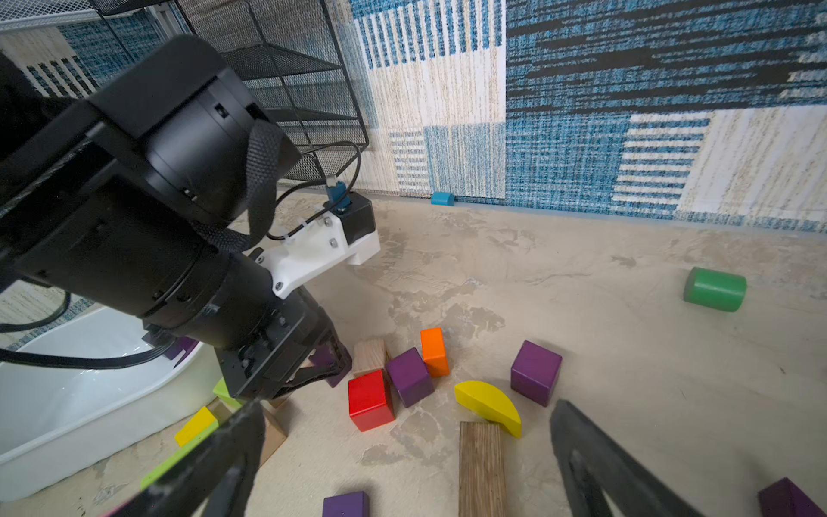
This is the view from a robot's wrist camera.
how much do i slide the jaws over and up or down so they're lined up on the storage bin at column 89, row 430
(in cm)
27.1 cm left and 14.4 cm down

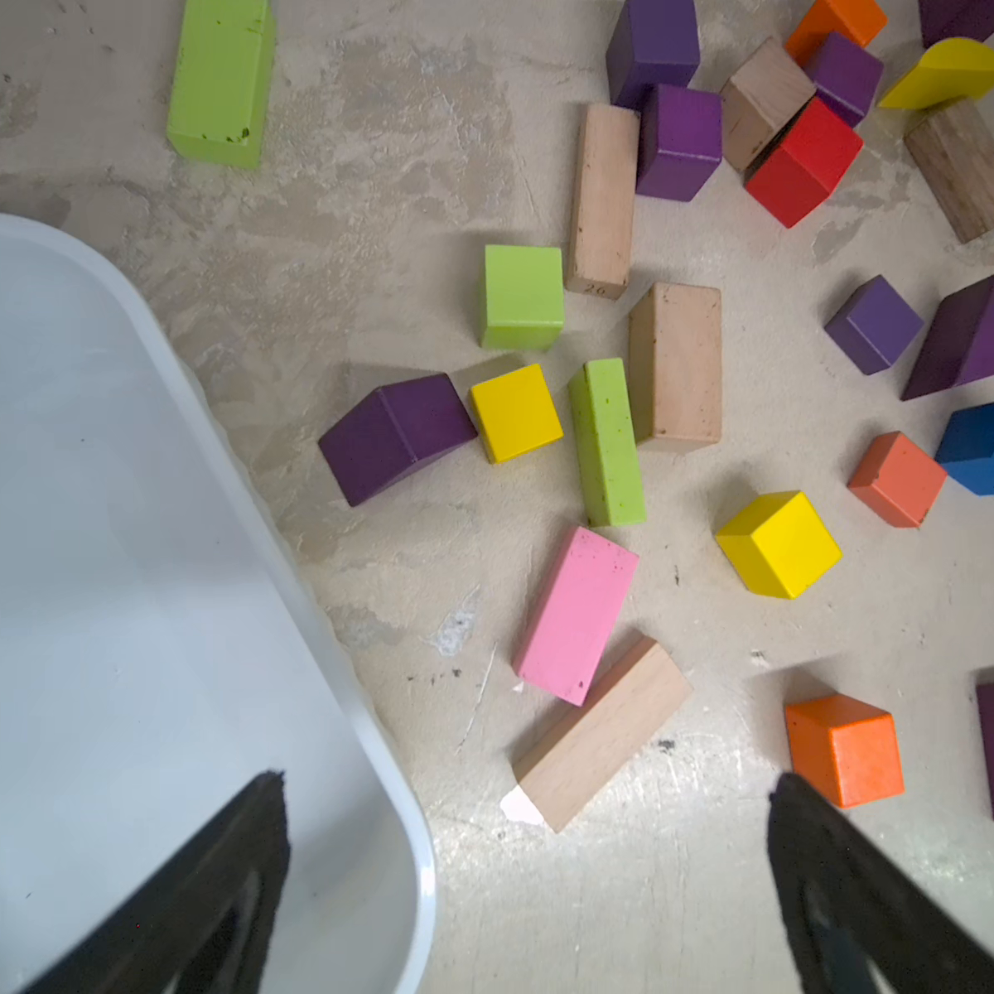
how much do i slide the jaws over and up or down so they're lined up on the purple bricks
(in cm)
4.7 cm left and 1.4 cm up

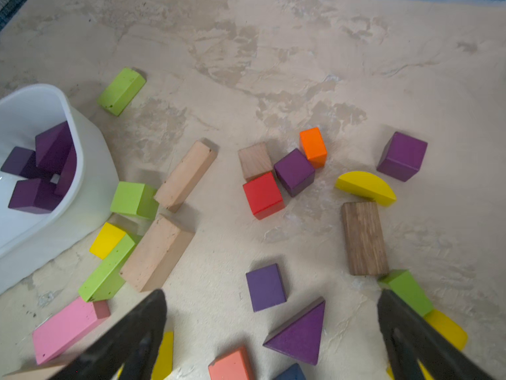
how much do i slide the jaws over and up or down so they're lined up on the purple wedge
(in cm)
1.9 cm right and 8.6 cm down

